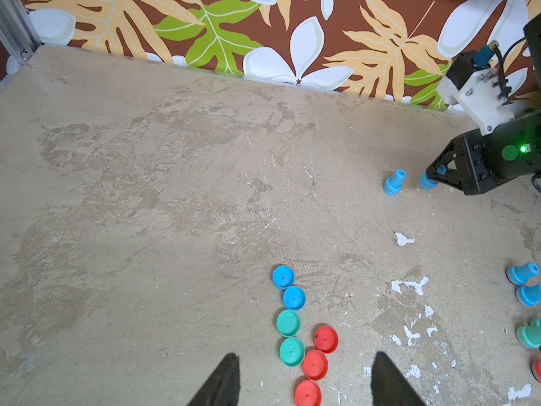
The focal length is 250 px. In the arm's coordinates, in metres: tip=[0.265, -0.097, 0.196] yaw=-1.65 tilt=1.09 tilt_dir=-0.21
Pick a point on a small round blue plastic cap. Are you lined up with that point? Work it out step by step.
Small round blue plastic cap: pixel (295, 297)
Where the gripper would land if lowered vertically: (263, 393)
Error right in the picture ~ 0.027 m
Error up in the picture ~ 0.089 m
Picture right, in the arm's axes = (cos(yaw), sin(yaw)) = (cos(-1.65), sin(-1.65)) = (-0.079, -0.997)
Picture up, in the arm's axes = (-sin(yaw), cos(yaw)) = (0.997, -0.079)
Move = error right * picture right + error up * picture up = 0.027 * (-0.079, -0.997) + 0.089 * (0.997, -0.079) = (0.087, -0.034) m
Goal = tip + move = (0.265, -0.097) + (0.087, -0.034) = (0.352, -0.131) m
Distance to move = sqrt(0.087**2 + (-0.034)**2) = 0.093 m
Lined up (within 0.02 m)? 0.093 >= 0.02, so no
